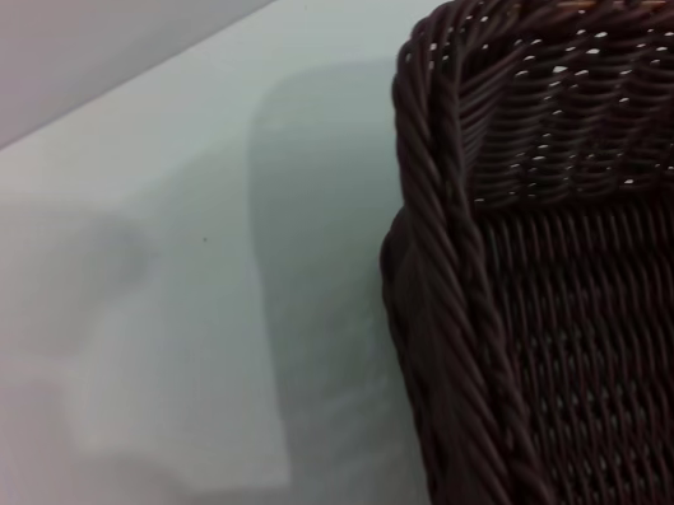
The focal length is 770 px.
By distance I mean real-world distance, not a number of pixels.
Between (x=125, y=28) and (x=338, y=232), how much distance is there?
10.2 cm

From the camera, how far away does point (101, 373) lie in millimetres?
247

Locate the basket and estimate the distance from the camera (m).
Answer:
(516, 263), 0.297 m

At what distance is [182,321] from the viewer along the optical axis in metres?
0.260

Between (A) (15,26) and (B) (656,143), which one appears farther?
(B) (656,143)

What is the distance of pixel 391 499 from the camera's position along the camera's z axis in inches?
10.13

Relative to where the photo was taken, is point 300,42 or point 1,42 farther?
point 300,42

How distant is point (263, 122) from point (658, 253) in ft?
0.540

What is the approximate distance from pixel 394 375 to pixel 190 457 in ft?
0.245

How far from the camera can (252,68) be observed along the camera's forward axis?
303 millimetres

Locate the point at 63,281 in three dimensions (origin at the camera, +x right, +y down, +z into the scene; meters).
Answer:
(-0.090, 0.010, 0.254)

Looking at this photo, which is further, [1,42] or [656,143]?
[656,143]

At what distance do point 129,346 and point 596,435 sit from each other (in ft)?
0.542

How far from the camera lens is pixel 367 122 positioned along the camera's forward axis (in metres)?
0.308

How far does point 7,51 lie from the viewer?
0.735ft

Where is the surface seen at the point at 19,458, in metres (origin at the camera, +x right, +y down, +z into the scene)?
(-0.095, 0.062, 0.233)

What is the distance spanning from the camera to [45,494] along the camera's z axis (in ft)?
0.758

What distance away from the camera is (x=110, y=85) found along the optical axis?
0.917 feet
